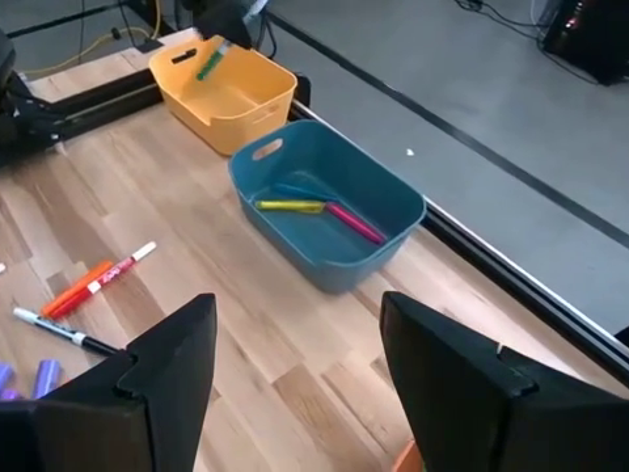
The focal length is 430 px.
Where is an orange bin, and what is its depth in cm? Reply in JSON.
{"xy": [236, 119], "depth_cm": 54.7}
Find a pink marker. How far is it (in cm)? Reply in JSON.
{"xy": [358, 224], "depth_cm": 52.0}
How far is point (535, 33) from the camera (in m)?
2.682
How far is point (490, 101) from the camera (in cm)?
226.1
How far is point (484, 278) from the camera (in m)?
0.487
